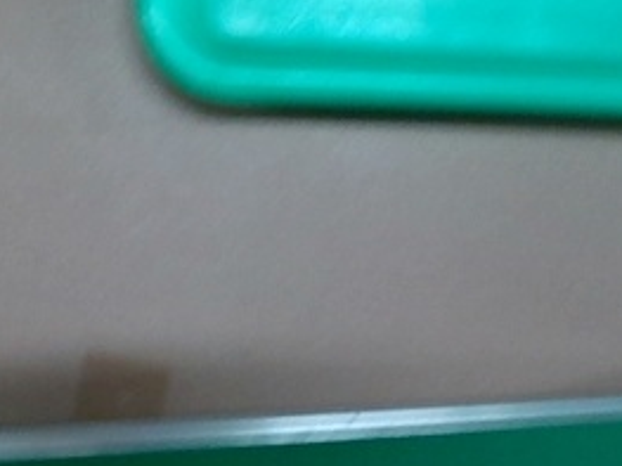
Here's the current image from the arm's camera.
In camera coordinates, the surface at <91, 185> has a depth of 12 in.
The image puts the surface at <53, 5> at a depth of 12 in.
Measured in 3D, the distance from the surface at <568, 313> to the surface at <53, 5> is 8 in.
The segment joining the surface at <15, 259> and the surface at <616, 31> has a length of 8 in.
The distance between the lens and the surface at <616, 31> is 13 in.
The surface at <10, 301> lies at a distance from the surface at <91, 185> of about 2 in.
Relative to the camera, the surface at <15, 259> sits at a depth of 12 in.
